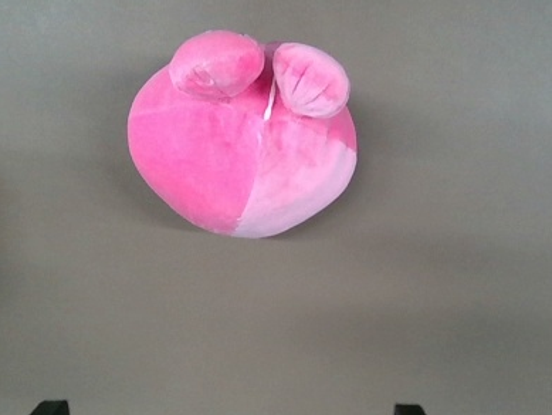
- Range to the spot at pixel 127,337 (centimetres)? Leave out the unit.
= 55.4
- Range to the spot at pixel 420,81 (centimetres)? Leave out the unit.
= 51.4
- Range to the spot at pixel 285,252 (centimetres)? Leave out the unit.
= 54.1
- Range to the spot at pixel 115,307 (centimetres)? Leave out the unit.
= 54.8
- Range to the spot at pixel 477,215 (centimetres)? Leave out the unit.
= 54.0
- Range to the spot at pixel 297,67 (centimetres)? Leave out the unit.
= 33.9
